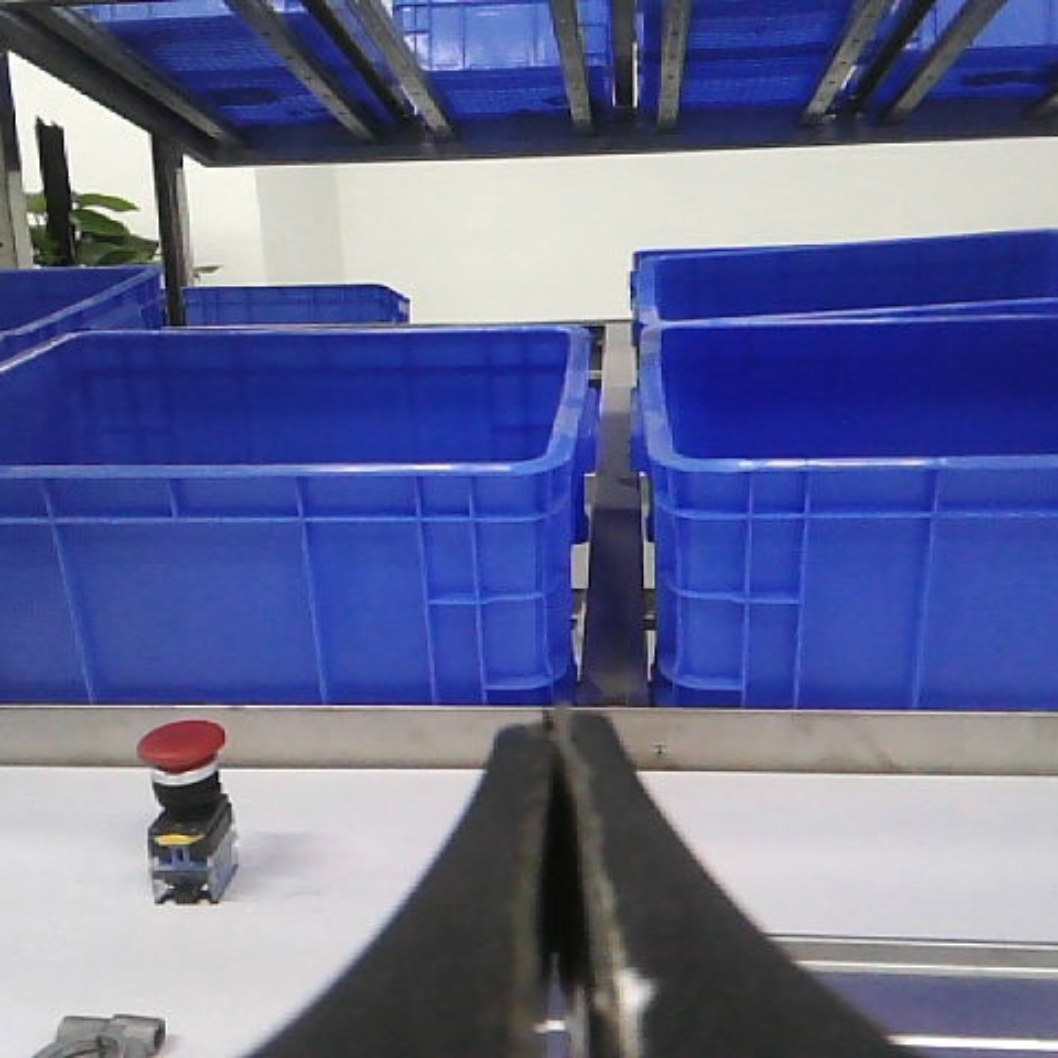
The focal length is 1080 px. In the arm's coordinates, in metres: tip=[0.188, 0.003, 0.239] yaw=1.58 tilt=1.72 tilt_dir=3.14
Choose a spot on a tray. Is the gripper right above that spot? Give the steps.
Tray: at (1028, 979)
Going straight down, the gripper lands: below the image
Error right in the image ≈ 0.172 m
Error up in the image ≈ 0.269 m
Image right, in the arm's axes = (cos(yaw), sin(yaw)) = (cos(1.58), sin(1.58)) = (-0.009, 1.000)
Image up, in the arm's axes = (-sin(yaw), cos(yaw)) = (-1.000, -0.009)
Move = error right × image right + error up × image up = 0.172 × (-0.009, 1.000) + 0.269 × (-1.000, -0.009) = (-0.271, 0.170) m
Goal = tip + move = (0.188, 0.003) + (-0.271, 0.170) = (-0.083, 0.173) m
Distance to move = √((-0.271)² + 0.170²) = 0.320 m
Lined up (within 0.02 m)? 0.320 ≥ 0.02, so no
